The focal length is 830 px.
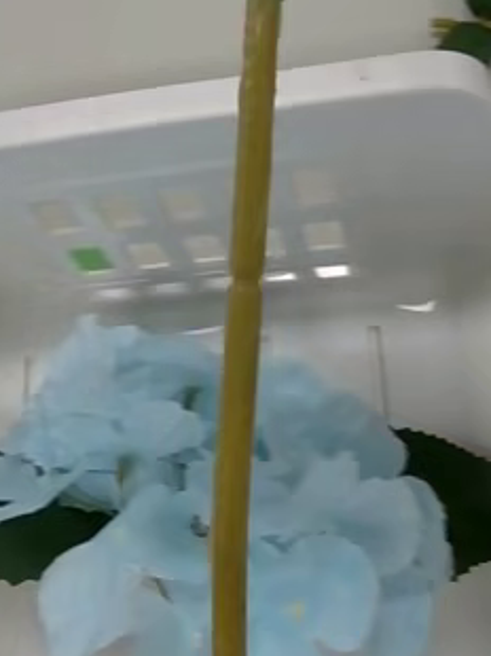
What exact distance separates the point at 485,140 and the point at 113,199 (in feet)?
0.447

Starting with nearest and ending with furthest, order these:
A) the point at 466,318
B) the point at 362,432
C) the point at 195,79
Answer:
the point at 362,432, the point at 466,318, the point at 195,79

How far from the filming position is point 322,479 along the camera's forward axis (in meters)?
0.263

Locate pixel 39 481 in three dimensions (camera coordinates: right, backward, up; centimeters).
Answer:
(-6.9, -27.9, -5.1)

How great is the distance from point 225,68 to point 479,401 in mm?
204

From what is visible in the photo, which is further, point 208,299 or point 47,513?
point 208,299

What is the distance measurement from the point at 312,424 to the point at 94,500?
3.27 inches

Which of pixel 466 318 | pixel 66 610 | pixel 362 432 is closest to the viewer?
pixel 66 610

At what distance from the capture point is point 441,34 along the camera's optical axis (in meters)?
0.390

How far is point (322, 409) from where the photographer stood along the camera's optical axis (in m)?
0.287

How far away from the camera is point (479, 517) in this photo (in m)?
0.315

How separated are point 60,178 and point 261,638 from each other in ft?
0.559

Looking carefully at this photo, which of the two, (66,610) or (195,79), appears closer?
(66,610)

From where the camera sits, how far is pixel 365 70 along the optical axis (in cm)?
26.2

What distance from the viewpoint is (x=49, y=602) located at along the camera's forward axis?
0.252 m

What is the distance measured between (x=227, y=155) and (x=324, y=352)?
10.6cm

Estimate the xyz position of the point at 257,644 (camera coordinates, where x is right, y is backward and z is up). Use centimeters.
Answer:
(0.4, -25.5, -9.7)

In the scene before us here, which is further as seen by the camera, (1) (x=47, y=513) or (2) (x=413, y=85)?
(1) (x=47, y=513)

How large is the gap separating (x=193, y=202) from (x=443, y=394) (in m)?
0.129

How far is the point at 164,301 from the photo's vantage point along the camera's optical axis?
37.4cm

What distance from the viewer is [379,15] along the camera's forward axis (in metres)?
0.403

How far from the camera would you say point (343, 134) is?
0.911 feet

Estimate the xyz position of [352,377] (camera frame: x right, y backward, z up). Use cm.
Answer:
(4.5, -35.2, -2.1)
